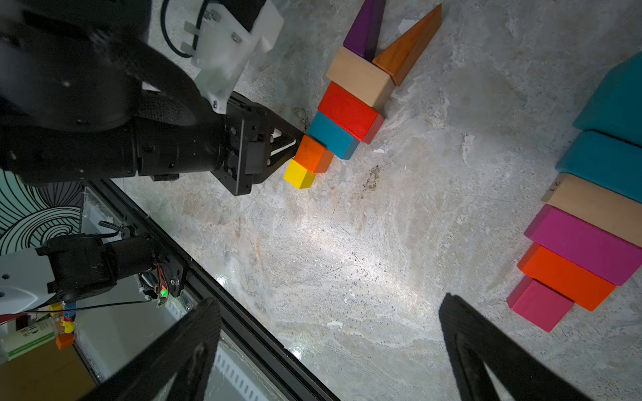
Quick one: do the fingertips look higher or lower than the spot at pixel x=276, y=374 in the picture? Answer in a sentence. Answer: In the picture, the fingertips appear higher than the spot at pixel x=276, y=374.
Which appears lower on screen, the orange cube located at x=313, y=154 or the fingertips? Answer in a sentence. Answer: The fingertips are lower in the photo.
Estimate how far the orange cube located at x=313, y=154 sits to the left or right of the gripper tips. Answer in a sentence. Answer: For the fingers to line up with the orange cube located at x=313, y=154, the hand should shift 0.6 inches to the left.
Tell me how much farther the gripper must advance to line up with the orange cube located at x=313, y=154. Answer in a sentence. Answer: Along the tool axis, the orange cube located at x=313, y=154 sits beyond the tool tip by 6.8 inches.
